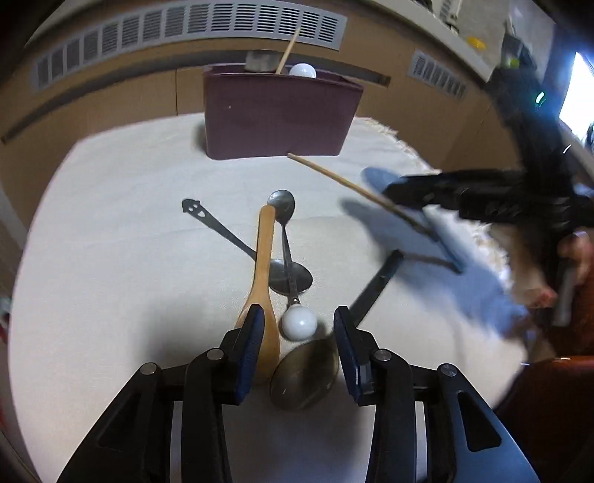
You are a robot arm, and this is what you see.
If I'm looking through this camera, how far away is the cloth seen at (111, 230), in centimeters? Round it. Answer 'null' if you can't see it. Close to 15cm.
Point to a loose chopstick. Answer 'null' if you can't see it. (349, 183)
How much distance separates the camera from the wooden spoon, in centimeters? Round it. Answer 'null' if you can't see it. Looks like 15cm.
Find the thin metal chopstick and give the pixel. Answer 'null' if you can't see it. null
